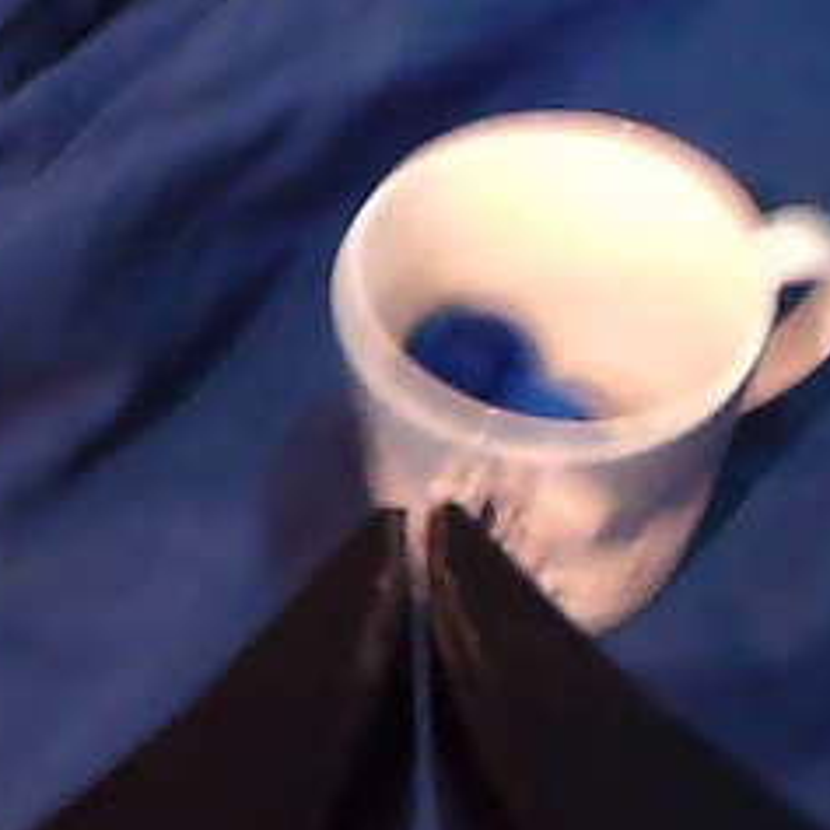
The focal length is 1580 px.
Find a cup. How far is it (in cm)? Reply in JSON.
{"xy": [576, 225], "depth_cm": 33.3}
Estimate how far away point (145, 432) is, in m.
0.367
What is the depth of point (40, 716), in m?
0.324
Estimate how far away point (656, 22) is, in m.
0.445
